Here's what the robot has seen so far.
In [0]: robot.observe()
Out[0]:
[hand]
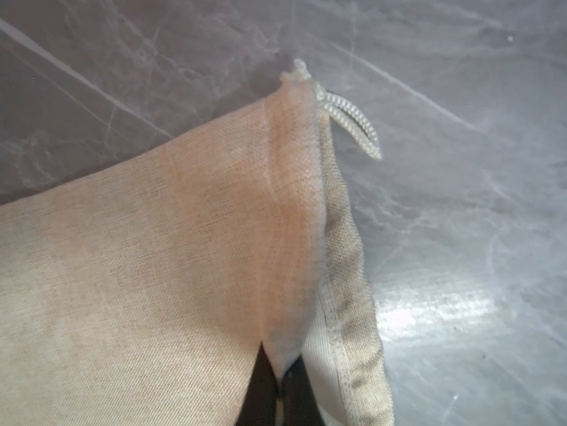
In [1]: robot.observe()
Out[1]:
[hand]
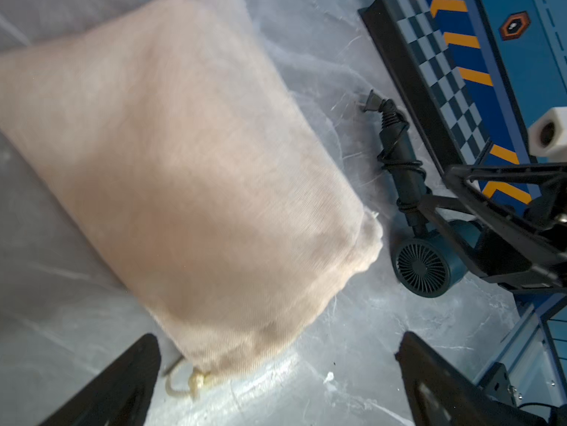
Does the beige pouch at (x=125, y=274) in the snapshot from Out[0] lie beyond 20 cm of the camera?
No
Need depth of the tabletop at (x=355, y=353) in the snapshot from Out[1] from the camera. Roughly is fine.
~27 cm
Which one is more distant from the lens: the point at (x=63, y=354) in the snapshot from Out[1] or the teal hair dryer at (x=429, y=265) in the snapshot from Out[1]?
The teal hair dryer at (x=429, y=265) in the snapshot from Out[1]
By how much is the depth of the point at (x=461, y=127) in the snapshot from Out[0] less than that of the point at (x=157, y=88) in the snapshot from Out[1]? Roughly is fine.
5 cm
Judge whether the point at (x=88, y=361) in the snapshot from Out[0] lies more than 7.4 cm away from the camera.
Yes
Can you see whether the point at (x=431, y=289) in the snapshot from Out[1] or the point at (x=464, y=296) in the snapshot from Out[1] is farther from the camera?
The point at (x=464, y=296) in the snapshot from Out[1]
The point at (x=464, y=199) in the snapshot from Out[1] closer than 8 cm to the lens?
No
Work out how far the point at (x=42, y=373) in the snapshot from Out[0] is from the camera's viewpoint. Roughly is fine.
~14 cm
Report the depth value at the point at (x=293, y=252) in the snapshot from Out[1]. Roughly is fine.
~15 cm
